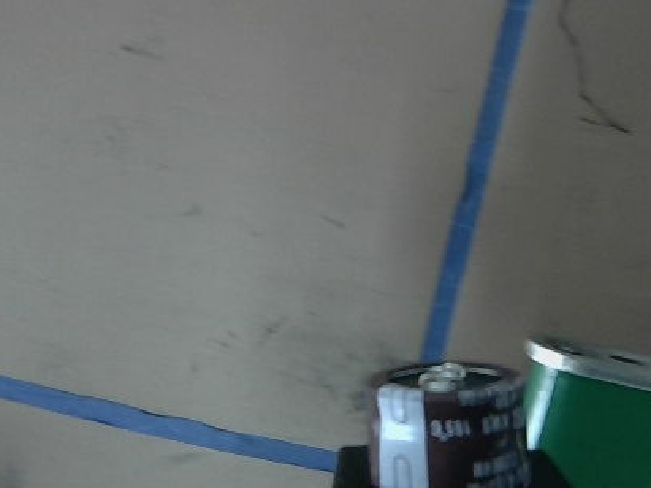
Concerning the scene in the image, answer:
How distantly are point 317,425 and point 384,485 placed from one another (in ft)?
0.639

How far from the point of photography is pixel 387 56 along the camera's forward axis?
0.298 metres

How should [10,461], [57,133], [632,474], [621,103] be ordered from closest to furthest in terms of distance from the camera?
[632,474] → [621,103] → [57,133] → [10,461]

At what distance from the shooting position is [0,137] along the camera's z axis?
0.322 meters

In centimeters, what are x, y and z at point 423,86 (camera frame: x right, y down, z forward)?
(4.0, -6.5, 29.8)

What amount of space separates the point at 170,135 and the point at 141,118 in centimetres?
1.4

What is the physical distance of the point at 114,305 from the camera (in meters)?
0.326

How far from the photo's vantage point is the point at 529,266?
30.2cm

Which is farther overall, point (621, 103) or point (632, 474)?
point (621, 103)

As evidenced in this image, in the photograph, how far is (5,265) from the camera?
12.94 inches

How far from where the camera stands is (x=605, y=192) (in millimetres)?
294

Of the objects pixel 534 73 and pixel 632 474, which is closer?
pixel 632 474

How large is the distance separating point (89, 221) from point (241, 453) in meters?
0.120

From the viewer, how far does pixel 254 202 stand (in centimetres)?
31.2

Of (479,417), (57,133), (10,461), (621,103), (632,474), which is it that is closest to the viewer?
(479,417)

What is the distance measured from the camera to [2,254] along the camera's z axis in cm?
32.8

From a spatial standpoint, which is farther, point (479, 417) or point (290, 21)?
point (290, 21)

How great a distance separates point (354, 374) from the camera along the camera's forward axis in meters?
0.317

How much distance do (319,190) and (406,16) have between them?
8.0 cm

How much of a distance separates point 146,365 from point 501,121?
18.4cm

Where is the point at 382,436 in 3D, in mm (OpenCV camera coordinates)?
(10, 34, 132)

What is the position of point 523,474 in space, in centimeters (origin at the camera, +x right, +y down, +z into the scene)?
(3.6, 4.2, 13.1)
